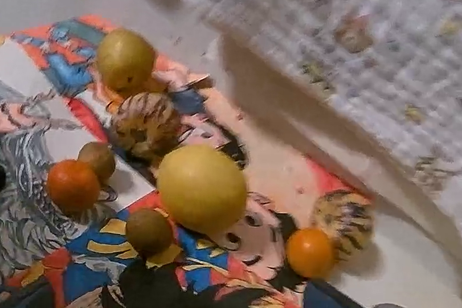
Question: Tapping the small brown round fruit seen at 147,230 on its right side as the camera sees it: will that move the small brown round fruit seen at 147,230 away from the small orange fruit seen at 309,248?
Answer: yes

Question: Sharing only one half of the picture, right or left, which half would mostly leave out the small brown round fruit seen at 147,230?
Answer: right

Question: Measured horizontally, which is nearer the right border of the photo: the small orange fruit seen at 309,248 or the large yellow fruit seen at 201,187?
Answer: the small orange fruit

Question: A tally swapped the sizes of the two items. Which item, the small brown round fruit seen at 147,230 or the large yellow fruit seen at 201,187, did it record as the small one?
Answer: the large yellow fruit

